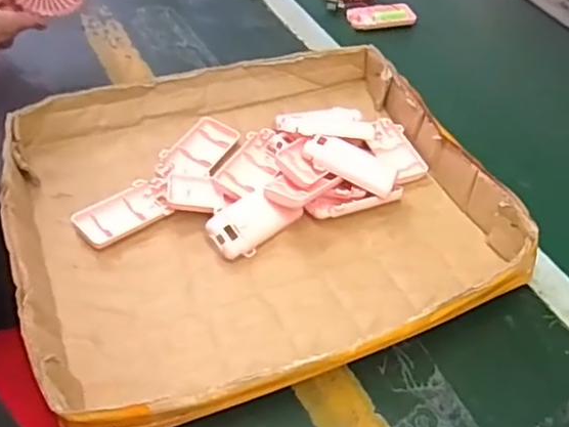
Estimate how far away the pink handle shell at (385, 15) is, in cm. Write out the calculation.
Edge pixels: (347, 20), (416, 14)
True size: about 9.7 cm
Size in pixels = sqrt((416 - 347)^2 + (20 - 14)^2) = 69 px
Focal length: about 620 px
Distance = focal length * true size / size in pixels = 620 * 9.7 / 69 = 87.2 cm
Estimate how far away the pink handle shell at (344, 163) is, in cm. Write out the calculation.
Edge pixels: (305, 143), (394, 186)
True size: about 9.6 cm
Size in pixels = sqrt((394 - 305)^2 + (186 - 143)^2) = 99 px
Distance = focal length * true size / size in pixels = 620 * 9.6 / 99 = 60.1 cm
